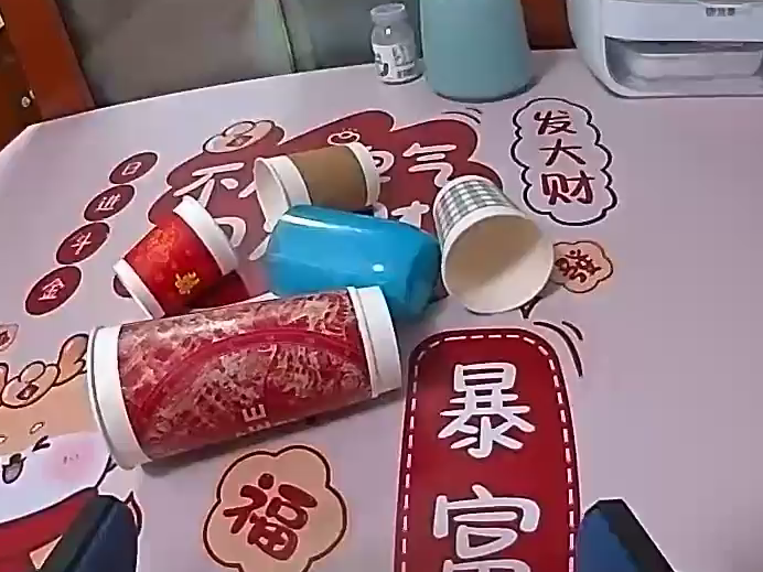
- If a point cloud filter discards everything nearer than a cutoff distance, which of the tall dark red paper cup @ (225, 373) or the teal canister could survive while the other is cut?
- The teal canister.
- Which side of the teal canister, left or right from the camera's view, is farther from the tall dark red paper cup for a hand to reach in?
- Right.
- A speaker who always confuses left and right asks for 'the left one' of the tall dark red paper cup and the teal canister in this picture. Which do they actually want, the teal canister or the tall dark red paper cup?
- The teal canister.
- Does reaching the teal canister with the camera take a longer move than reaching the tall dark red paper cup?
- Yes.
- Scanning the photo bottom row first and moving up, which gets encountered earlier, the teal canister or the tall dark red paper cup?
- The tall dark red paper cup.
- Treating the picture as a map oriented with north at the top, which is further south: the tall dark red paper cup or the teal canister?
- The tall dark red paper cup.
